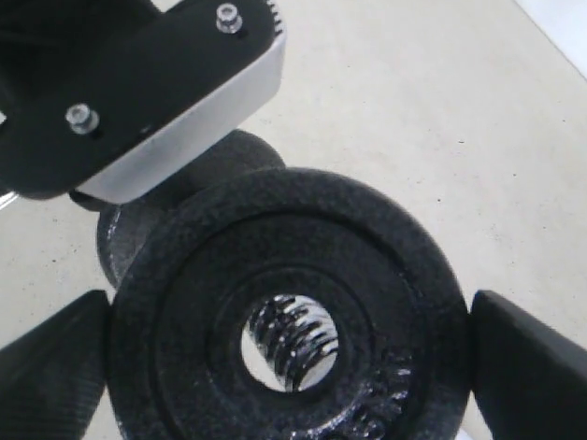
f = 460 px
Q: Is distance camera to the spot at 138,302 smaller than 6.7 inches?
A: Yes
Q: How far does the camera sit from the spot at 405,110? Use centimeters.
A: Approximately 45.4 centimeters
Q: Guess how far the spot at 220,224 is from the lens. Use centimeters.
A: Approximately 11.0 centimeters
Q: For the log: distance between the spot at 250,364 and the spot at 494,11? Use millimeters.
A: Approximately 604 millimeters
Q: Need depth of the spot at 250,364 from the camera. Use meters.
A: Approximately 0.082 meters
